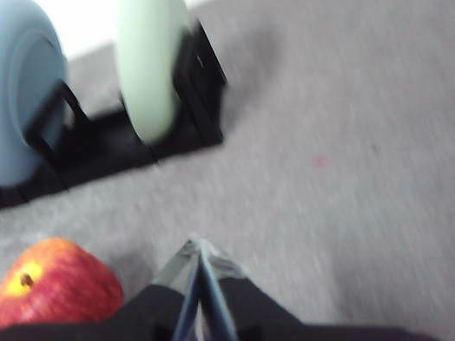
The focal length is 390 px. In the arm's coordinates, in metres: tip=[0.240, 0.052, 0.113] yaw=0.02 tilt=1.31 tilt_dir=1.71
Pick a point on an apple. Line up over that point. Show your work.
Apple: pixel (57, 282)
Where the gripper would land: below the image
Error right in the image ≈ -0.108 m
Error up in the image ≈ 0.048 m
Image right, in the arm's axes = (cos(yaw), sin(yaw)) = (cos(0.02), sin(0.02)) = (1.000, 0.020)
Image up, in the arm's axes = (-sin(yaw), cos(yaw)) = (-0.020, 1.000)
Move = error right × image right + error up × image up = -0.108 × (1.000, 0.020) + 0.048 × (-0.020, 1.000) = (-0.109, 0.046) m
Goal = tip + move = (0.240, 0.052) + (-0.109, 0.046) = (0.131, 0.098) m
Length of the move = √((-0.109)² + 0.046²) = 0.118 m
Lined up before moving (within 0.02 m)? 0.118 ≥ 0.02, so no
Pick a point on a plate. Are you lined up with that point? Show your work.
Plate: pixel (9, 64)
Where the gripper would land: below the image
Error right in the image ≈ -0.167 m
Error up in the image ≈ 0.237 m
Image right, in the arm's axes = (cos(yaw), sin(yaw)) = (cos(0.02), sin(0.02)) = (1.000, 0.020)
Image up, in the arm's axes = (-sin(yaw), cos(yaw)) = (-0.020, 1.000)
Move = error right × image right + error up × image up = -0.167 × (1.000, 0.020) + 0.237 × (-0.020, 1.000) = (-0.172, 0.234) m
Goal = tip + move = (0.240, 0.052) + (-0.172, 0.234) = (0.068, 0.286) m
Length of the move = √((-0.172)² + 0.234²) = 0.290 m
Lined up (within 0.02 m)? 0.290 ≥ 0.02, so no
